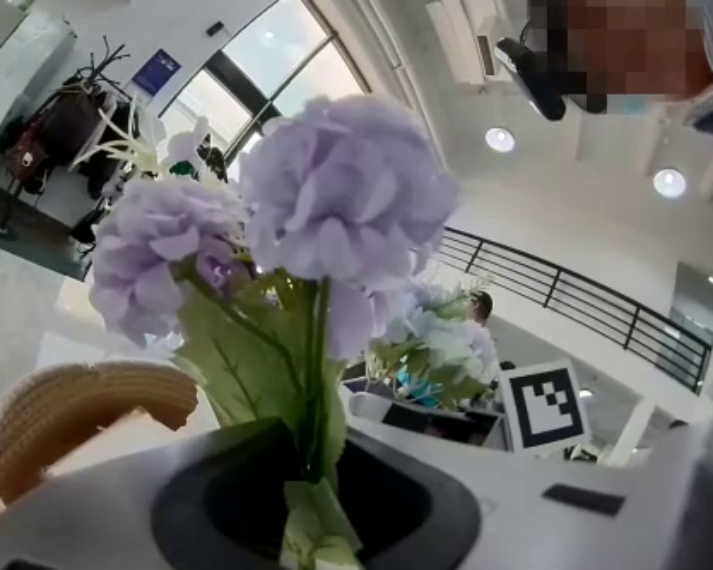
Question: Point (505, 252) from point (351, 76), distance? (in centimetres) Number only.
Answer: 423.9

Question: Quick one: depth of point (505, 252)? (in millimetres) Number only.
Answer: 4858

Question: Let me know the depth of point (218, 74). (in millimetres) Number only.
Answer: 2290

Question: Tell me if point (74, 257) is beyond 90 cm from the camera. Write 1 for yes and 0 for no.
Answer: 1

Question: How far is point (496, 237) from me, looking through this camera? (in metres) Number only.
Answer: 4.964

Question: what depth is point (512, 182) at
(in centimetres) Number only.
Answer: 518.0

